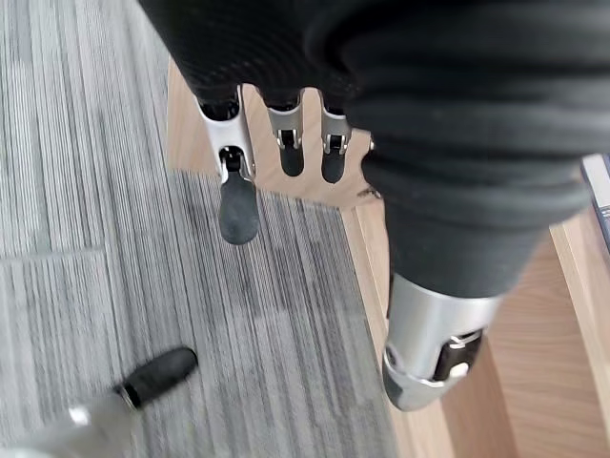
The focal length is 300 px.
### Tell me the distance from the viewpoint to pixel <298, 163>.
18.8cm

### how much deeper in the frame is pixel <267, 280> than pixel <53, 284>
16.4cm

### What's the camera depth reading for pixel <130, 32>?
62.0cm

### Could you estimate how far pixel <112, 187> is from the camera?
55.0cm

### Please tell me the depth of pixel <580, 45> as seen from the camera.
4.1cm

